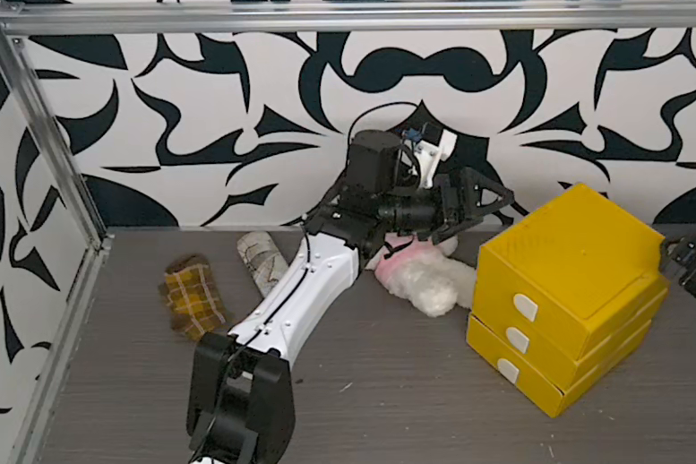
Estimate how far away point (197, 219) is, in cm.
125.2
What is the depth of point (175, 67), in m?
1.017
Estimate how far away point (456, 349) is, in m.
1.067
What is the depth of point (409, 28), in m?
0.982
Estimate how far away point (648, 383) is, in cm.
104.4
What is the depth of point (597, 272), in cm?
87.7
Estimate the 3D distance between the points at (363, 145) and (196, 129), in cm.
44.5
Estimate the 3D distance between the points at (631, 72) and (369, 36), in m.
0.406
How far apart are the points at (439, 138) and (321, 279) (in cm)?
29.2
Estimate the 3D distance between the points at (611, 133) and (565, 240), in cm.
31.7
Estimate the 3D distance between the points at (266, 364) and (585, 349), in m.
0.434
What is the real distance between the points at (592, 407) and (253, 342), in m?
0.574
